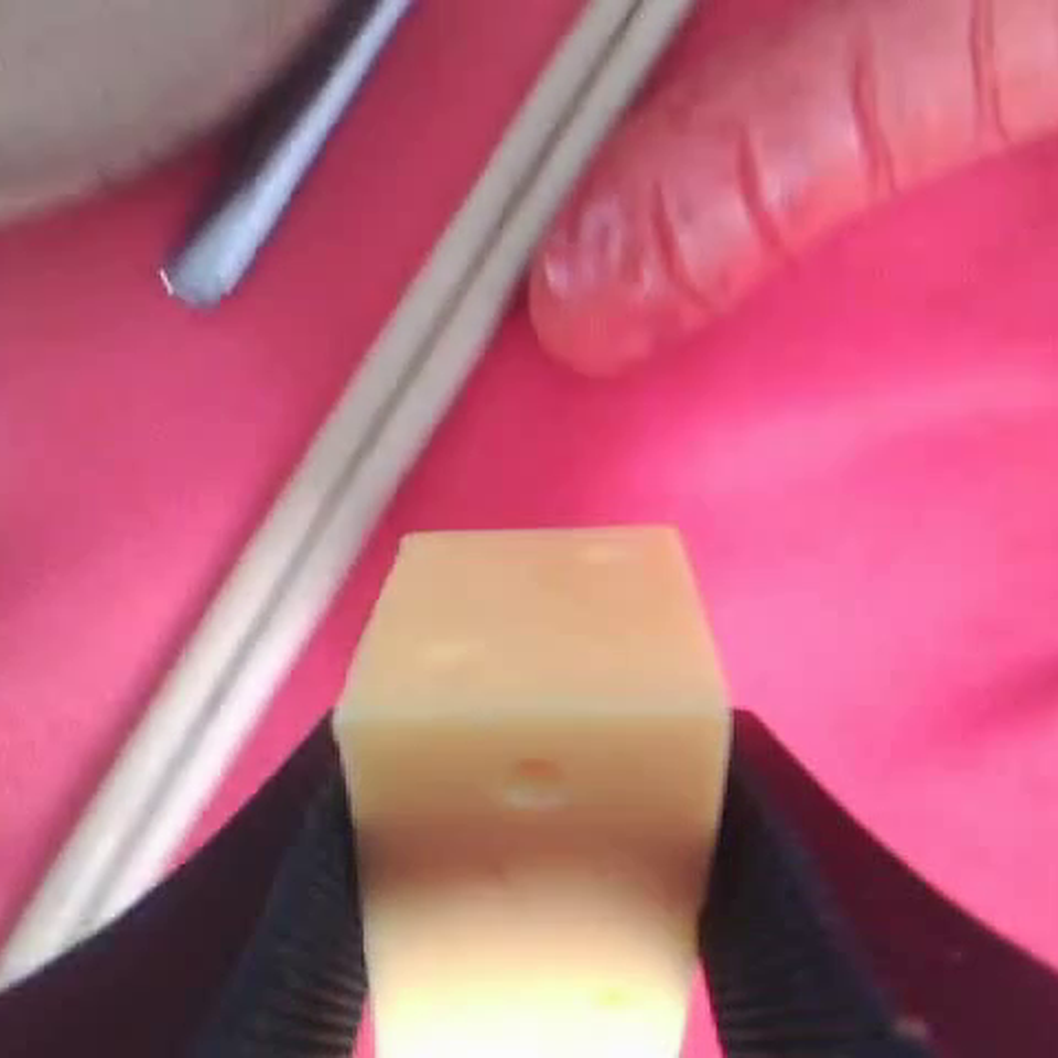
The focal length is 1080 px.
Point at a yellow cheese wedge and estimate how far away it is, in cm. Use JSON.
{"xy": [530, 726], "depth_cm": 9.0}
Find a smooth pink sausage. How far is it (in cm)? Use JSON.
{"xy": [854, 100], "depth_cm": 13.8}
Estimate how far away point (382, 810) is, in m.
0.094
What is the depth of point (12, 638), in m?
0.167
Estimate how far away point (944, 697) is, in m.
0.149
